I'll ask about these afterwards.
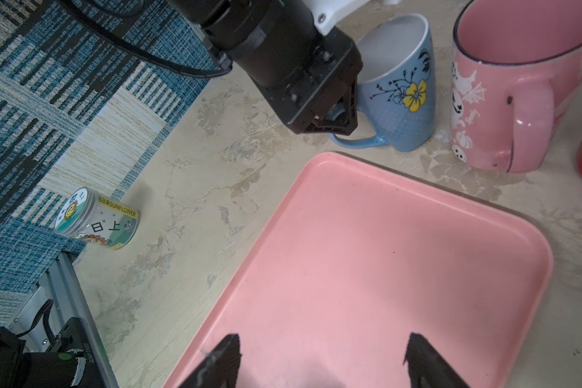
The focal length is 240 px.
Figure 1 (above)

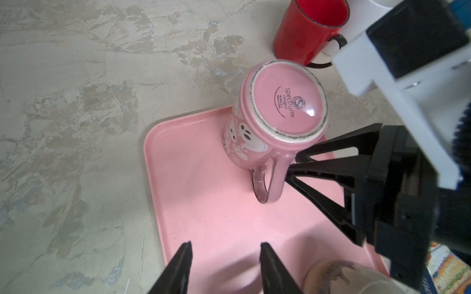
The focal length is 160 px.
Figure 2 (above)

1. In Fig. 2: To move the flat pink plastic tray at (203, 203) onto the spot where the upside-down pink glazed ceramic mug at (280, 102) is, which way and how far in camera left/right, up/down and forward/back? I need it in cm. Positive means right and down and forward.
8, -11, -8
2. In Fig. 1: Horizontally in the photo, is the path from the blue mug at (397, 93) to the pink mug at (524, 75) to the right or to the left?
right
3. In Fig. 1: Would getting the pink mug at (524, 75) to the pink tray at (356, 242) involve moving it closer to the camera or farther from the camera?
farther
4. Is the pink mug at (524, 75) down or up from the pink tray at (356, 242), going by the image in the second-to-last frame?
up
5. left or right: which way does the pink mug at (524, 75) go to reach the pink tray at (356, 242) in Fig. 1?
left
